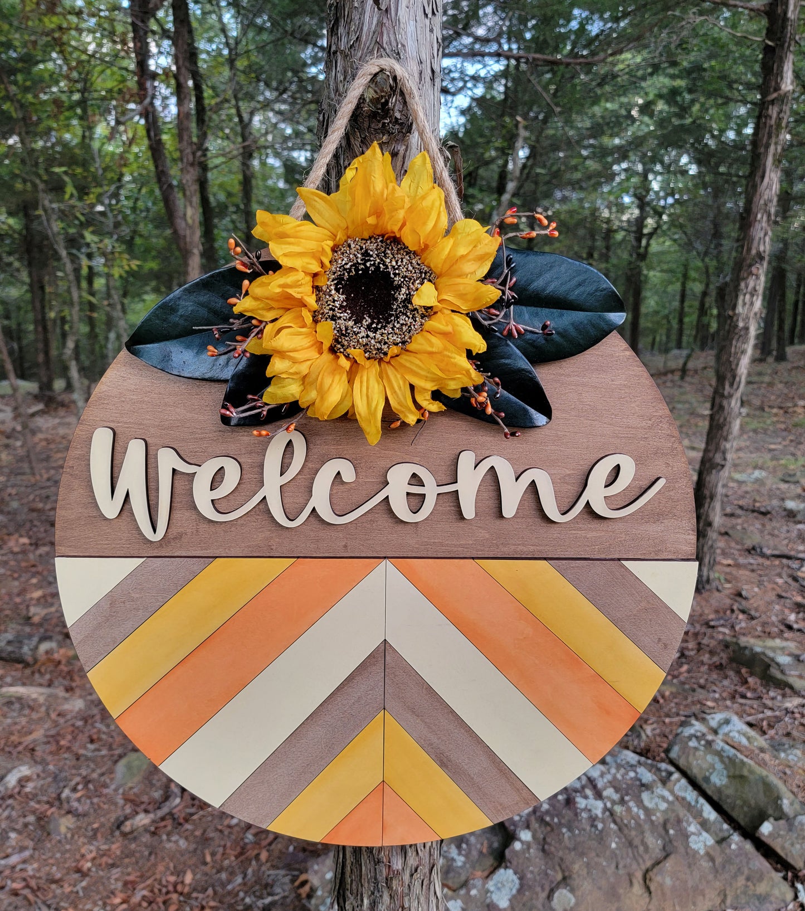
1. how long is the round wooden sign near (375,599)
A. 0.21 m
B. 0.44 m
B
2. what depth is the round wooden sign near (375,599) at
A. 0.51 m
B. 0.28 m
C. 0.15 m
A
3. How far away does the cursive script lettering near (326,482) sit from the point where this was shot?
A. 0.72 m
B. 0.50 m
B
